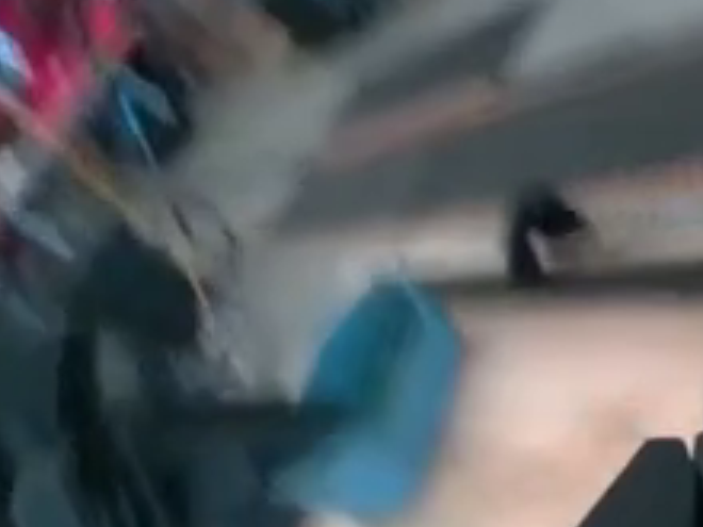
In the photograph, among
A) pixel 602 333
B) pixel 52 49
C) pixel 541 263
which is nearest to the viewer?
pixel 602 333

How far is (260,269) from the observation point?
4274 mm

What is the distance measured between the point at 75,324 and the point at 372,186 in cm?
335.9

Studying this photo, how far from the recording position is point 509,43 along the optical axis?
3557mm

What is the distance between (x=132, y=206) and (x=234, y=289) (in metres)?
0.762

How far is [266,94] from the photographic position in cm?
536.9

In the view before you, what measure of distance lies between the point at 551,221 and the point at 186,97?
4496 millimetres

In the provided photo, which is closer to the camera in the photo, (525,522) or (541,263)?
(525,522)

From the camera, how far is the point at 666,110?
2.413 meters

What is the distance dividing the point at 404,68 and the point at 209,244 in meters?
1.161

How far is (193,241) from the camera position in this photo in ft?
15.327

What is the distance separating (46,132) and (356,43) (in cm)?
141.4

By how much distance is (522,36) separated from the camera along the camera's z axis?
137.32 inches

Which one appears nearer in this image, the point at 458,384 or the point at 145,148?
the point at 458,384

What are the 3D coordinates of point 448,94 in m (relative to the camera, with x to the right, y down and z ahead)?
(0.355, -0.598, 3.723)

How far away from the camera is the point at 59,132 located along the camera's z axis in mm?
4741

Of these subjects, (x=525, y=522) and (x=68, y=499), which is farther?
(x=525, y=522)

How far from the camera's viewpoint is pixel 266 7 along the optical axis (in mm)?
5009

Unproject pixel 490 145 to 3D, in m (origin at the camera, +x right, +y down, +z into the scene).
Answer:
(0.426, -0.357, 3.154)

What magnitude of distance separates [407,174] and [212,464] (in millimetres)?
3206

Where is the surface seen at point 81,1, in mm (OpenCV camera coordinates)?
(-1099, -1105, 4815)

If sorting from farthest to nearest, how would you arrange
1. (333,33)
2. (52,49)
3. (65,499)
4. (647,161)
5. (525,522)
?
(333,33), (52,49), (647,161), (525,522), (65,499)

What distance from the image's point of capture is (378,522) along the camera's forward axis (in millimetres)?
644
